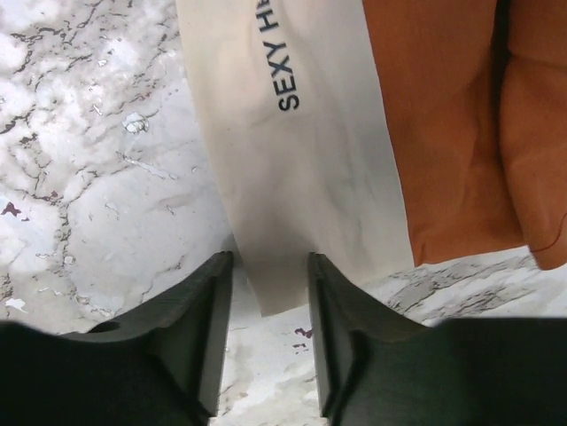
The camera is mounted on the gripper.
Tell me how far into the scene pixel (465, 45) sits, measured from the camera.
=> 3.7 in.
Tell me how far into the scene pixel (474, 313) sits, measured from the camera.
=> 7.1 in.
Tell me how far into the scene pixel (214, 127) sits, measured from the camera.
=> 5.0 in.
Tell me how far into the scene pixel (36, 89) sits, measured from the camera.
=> 4.6 in.
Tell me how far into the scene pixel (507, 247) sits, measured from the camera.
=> 5.8 in.
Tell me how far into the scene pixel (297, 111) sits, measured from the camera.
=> 4.8 in.
